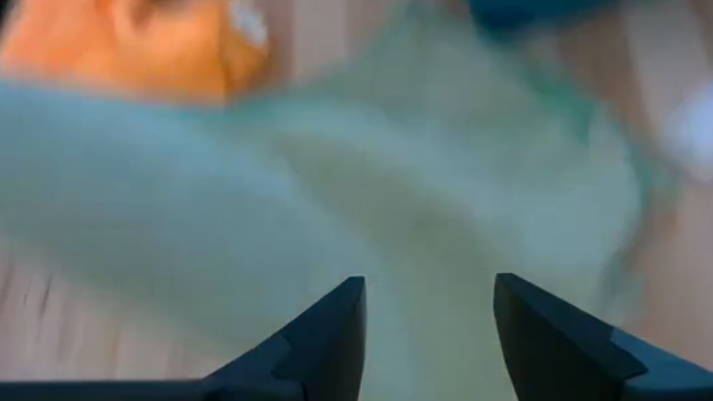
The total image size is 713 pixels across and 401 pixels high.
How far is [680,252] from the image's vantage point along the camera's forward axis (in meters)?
0.198

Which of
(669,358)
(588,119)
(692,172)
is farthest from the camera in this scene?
(588,119)

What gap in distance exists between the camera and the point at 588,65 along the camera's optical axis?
24.7 centimetres

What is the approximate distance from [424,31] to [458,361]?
0.214 meters

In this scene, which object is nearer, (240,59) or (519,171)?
(519,171)

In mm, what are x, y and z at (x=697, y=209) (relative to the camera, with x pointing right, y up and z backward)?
(168, -4, -202)

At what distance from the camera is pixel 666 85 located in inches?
8.93

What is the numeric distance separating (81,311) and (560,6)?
0.386m

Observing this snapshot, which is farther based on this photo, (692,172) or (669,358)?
(692,172)

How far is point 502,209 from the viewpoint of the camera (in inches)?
9.36

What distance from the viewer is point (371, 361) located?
236 mm

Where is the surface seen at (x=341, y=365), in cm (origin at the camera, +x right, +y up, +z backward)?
(-0.3, -2.9, -7.6)

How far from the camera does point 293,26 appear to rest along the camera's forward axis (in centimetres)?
34.6

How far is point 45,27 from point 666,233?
1.748 ft

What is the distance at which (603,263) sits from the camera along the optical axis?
0.688ft

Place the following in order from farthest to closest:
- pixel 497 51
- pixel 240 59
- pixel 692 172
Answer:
pixel 240 59 → pixel 497 51 → pixel 692 172

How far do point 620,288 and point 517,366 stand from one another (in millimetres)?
150

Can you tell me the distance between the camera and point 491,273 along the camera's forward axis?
228 millimetres

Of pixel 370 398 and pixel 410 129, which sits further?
pixel 410 129

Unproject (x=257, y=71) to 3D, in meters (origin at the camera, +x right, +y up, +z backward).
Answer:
(-0.074, 0.097, -0.338)

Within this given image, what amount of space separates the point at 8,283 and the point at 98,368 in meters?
0.131

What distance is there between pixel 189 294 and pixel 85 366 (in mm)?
94

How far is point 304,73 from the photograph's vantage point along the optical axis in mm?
325
